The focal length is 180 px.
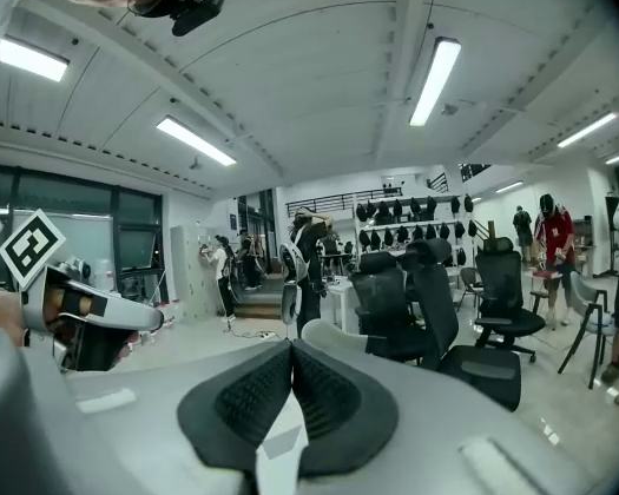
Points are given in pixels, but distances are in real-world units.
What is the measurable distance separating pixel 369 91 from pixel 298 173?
2.24 meters

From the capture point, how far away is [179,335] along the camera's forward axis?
2248 mm

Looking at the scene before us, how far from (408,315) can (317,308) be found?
944 millimetres

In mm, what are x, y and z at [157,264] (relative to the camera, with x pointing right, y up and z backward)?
(-2978, -330, -2790)

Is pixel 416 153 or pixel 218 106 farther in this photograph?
pixel 416 153

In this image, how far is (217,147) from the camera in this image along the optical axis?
1.93 metres

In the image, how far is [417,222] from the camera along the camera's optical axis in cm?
265.6

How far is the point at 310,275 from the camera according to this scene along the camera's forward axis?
6.200ft

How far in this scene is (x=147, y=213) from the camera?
2697mm

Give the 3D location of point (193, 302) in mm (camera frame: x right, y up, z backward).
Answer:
(-2107, -1012, -2797)

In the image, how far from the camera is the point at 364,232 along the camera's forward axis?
109.12 inches

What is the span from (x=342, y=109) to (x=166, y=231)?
3.66 metres

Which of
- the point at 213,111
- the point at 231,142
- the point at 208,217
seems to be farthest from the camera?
the point at 208,217

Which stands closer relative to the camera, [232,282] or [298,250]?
[298,250]

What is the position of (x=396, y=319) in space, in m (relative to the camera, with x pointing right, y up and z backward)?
(0.807, -0.657, -1.499)

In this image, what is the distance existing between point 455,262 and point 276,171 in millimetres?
3601

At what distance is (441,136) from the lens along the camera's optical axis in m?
2.47

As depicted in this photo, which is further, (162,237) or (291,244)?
(162,237)

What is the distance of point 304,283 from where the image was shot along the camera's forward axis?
1.87 metres

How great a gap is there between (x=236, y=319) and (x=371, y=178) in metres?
6.69

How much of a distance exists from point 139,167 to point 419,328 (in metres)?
4.47

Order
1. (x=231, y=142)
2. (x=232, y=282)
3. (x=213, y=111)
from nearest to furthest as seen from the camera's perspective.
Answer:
(x=213, y=111) → (x=231, y=142) → (x=232, y=282)

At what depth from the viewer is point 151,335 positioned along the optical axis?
6.368 ft
